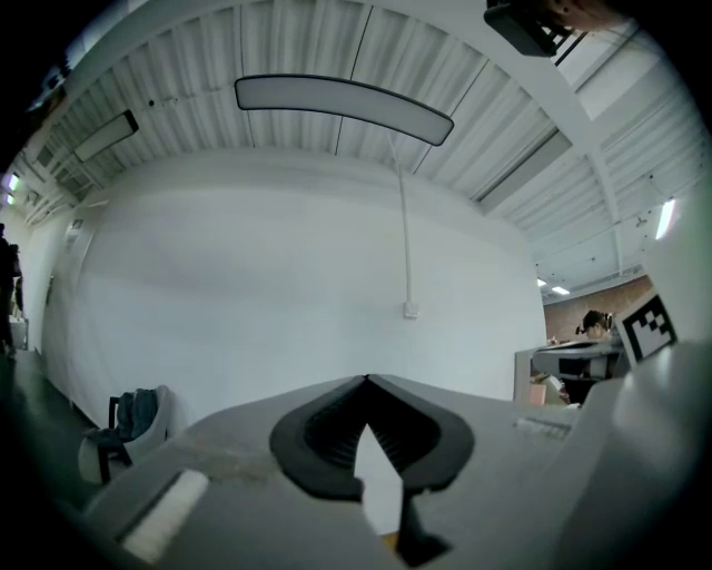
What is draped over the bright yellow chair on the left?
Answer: The chair is pale, not yellow; something dark is draped on it.
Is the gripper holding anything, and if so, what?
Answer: It doesn't appear to be holding anything.
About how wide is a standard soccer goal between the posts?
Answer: A standard soccer goal is about 7.32 metres wide.
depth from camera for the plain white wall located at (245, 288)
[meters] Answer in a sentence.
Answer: The camera is 0.736 meters from the plain white wall located at (245, 288).
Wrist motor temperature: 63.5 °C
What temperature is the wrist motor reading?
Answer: The wrist motor is reading 63.5 °C.
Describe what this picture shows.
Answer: A fisheye view of a bright indoor workspace with a large white wall, a ribbed white ceiling with light panels, a chair on the left and a person at a desk on the right.
